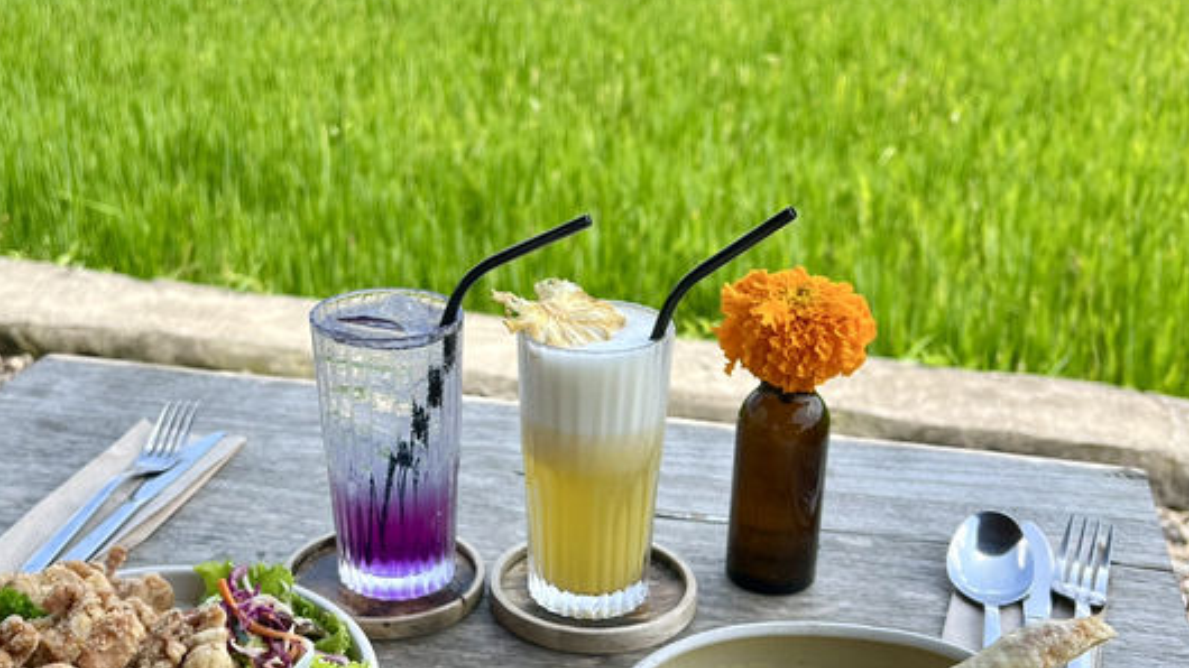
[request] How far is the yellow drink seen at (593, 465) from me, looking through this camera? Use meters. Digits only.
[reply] 0.931
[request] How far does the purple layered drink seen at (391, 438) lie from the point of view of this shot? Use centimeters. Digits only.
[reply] 94.2
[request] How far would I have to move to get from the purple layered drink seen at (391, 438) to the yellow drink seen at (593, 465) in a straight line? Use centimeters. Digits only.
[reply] 8.7
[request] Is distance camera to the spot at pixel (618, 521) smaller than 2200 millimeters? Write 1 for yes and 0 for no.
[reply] 1
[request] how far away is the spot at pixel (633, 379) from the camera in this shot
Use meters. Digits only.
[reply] 0.924
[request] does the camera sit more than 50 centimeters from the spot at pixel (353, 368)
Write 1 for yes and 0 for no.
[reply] 1
